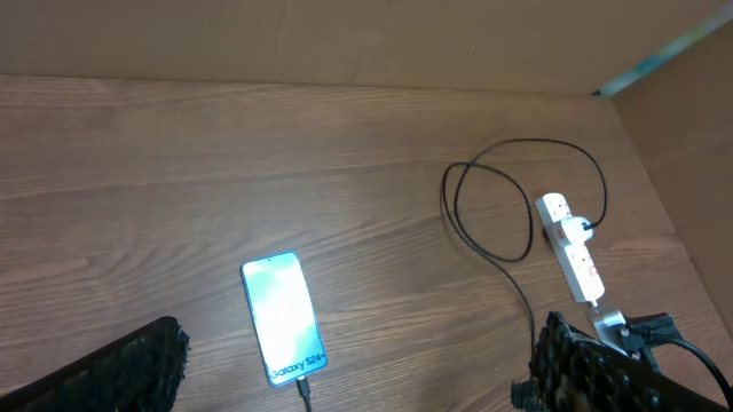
Prompt: Okay, and how long is the phone, in inches?
Response: It measures roughly 6.1 inches.

Prompt: Find the depth of the phone. In inches, please.
Response: It's about 18.9 inches away.

Prompt: The phone: how wide, in inches?
Response: Around 3.0 inches across.

